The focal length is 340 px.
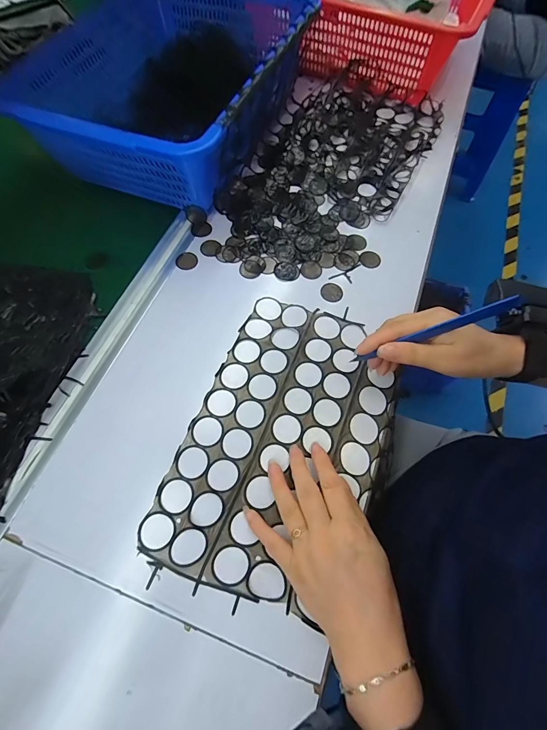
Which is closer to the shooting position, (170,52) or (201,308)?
(201,308)

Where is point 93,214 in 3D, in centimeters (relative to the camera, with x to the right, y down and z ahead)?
(-35.7, -29.7, 67.1)

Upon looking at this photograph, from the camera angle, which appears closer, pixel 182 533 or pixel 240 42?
pixel 182 533

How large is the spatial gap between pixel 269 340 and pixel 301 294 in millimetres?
78

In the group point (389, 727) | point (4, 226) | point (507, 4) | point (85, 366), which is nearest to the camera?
point (389, 727)

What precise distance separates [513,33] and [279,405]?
57.73 inches

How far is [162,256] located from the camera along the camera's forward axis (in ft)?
1.444

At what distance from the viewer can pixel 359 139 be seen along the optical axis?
53.3 centimetres

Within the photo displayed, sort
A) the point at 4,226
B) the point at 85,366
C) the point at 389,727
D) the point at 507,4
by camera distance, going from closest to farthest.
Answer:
the point at 389,727, the point at 85,366, the point at 4,226, the point at 507,4

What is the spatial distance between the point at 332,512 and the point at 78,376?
0.969 feet

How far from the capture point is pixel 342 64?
0.567 m

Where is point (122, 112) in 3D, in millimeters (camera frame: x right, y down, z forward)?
(-240, -399, 536)

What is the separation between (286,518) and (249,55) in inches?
27.16

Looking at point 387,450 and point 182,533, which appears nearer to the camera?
point 182,533

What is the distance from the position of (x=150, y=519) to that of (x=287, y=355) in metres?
0.214

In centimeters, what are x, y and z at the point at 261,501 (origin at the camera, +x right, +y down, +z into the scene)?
(-1.2, 13.0, 32.2)

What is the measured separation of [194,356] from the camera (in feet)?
1.247

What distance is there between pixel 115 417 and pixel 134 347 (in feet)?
0.261

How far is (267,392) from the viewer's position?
1.201 feet

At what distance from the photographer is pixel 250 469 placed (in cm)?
33.4

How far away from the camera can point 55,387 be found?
14.25 inches

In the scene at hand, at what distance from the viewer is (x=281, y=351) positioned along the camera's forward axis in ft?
1.268

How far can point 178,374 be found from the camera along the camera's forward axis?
0.374m
